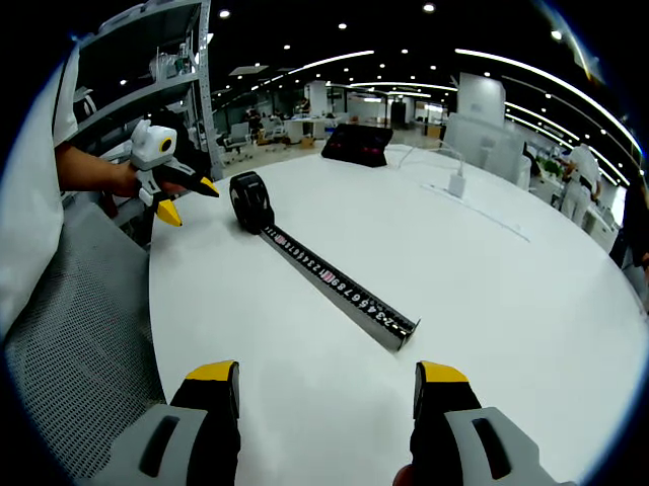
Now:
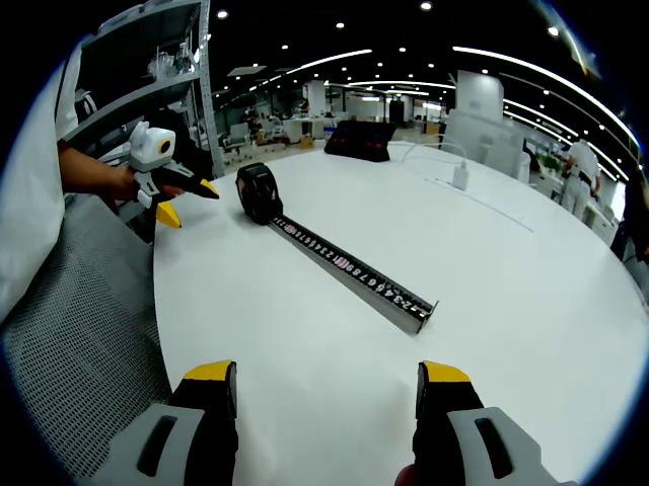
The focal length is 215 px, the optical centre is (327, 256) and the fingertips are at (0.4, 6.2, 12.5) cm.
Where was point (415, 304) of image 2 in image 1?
[397, 321]
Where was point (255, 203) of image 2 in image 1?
[246, 212]
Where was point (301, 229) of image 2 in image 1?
[290, 240]
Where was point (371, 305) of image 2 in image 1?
[354, 321]
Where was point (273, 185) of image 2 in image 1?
[264, 195]
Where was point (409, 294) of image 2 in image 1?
[391, 310]
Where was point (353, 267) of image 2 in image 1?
[338, 282]
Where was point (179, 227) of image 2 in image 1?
[180, 225]
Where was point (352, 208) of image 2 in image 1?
[343, 217]
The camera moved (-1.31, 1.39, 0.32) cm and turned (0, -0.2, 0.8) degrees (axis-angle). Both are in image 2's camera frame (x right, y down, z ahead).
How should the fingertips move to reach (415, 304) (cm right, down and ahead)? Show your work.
Same point in image 1: (397, 321)
Lens distortion: too large to triangulate
Estimated depth ~ 16.5 cm
Right of the camera ~ 7.4 cm
Down from the camera ~ 3.9 cm
From the fingertips = (right, down, depth) - fingertips = (7.4, 3.9, 16.5) - (0.4, 6.2, 12.5) = (7.0, -2.3, 4.0) cm
Between the fingers? no
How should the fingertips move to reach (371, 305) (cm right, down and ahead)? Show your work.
Same point in image 1: (354, 321)
Lens distortion: small
Without the rotation = (354, 321) rotated by (0, 0.2, -0.8) degrees = (356, 321)
Parallax in y = 321 - 305 = 16 px
Pixels from centre = 321 - 256 = 65 px
Depth = (focal length * move down - pixels from centre * move ahead) / parallax = (215 * 1.39 - 65 * 0.32) / 16 = (298.85 - 20.8) / 16 = 278.05 / 16 = 17.4 cm
Right of the camera ~ 3.7 cm
Down from the camera ~ 4.1 cm
From the fingertips = (right, down, depth) - fingertips = (3.7, 4.1, 17.4) - (0.4, 6.2, 12.5) = (3.3, -2.1, 4.9) cm
Between the fingers? no
